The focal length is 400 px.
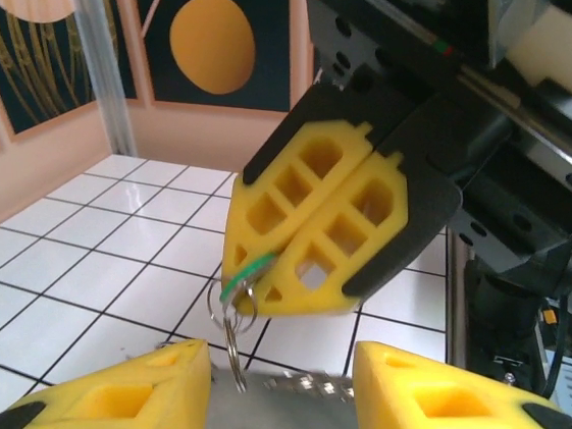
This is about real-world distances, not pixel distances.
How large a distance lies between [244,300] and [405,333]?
0.390 meters

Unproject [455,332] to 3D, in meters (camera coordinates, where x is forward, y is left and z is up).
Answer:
(0.460, -0.191, -0.134)

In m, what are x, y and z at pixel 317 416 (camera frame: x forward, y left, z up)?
(0.374, -0.029, -0.187)

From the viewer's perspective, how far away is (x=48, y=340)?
0.455 metres

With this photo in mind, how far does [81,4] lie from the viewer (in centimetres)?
76.5

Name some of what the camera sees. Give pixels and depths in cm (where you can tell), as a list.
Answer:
- keyring [230, 319]
- thin green key [252, 268]: 11.5 cm

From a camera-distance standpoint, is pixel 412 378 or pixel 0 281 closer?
pixel 412 378

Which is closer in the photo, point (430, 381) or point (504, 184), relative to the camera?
point (430, 381)

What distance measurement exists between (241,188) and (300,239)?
0.024 meters

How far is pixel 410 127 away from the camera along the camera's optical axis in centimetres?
10.4

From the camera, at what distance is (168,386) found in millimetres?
69

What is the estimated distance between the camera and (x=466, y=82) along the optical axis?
0.105 m

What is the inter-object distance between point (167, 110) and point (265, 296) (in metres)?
0.823

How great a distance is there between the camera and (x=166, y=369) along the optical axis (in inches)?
2.96

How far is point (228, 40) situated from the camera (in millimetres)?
739

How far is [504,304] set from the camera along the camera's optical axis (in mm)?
422

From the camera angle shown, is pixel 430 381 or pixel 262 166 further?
pixel 262 166

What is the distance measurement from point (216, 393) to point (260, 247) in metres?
0.330
